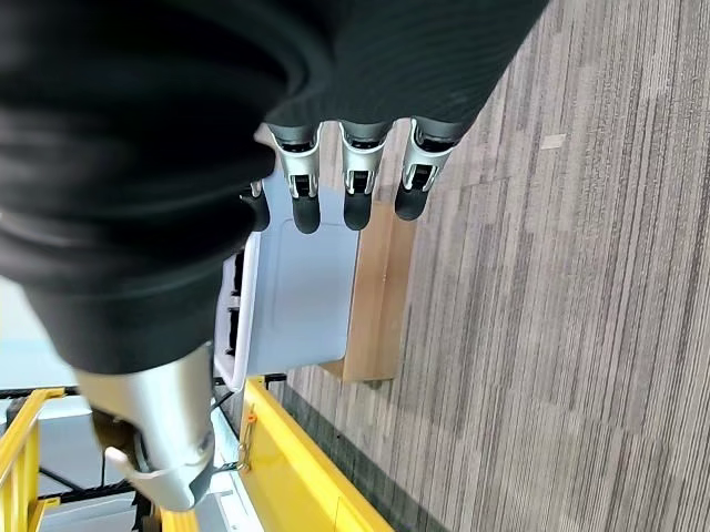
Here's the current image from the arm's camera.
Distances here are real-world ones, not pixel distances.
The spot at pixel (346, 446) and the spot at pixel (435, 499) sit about 323 mm from each other.
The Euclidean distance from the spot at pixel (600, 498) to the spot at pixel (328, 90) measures 678 mm.
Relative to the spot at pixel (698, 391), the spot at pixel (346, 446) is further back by 586 mm.
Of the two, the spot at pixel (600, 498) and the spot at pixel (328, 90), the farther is the spot at pixel (600, 498).
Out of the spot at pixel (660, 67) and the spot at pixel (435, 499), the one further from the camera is the spot at pixel (435, 499).
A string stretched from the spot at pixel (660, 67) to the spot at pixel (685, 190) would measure 178 mm.
